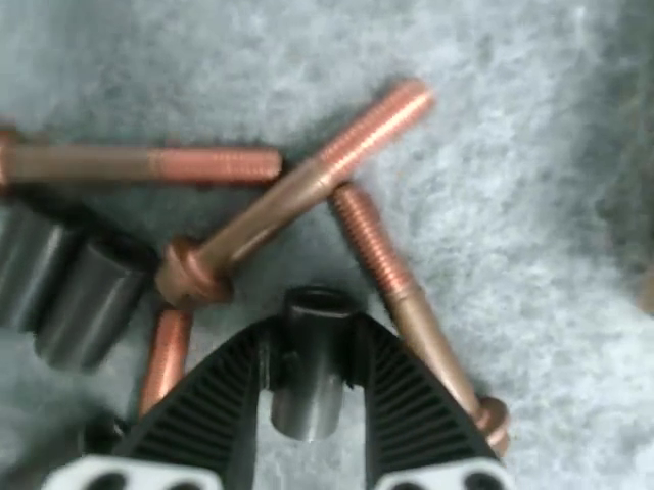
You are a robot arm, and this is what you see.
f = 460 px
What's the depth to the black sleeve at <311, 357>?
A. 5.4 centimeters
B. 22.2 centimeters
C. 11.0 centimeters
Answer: C.
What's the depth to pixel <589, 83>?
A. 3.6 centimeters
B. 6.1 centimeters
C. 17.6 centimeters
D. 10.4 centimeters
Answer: D.
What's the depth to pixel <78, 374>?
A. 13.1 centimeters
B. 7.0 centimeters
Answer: A.
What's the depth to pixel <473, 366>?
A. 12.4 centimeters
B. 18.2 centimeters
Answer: A.
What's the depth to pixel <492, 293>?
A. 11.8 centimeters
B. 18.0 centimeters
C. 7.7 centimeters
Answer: A.
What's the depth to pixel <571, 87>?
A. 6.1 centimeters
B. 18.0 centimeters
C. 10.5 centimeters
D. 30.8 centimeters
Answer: C.
